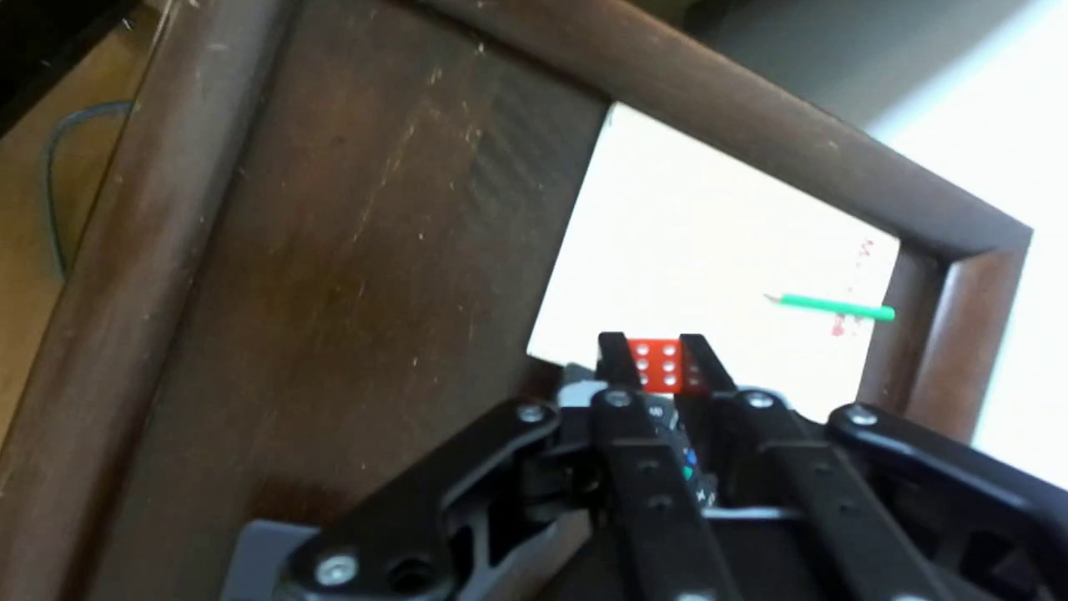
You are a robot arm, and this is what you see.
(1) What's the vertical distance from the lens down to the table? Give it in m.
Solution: 0.264 m
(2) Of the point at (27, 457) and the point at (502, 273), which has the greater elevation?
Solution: the point at (27, 457)
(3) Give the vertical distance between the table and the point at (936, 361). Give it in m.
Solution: 0.022 m
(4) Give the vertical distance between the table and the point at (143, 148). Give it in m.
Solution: 0.022 m
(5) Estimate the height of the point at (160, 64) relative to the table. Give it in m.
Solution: 0.025 m
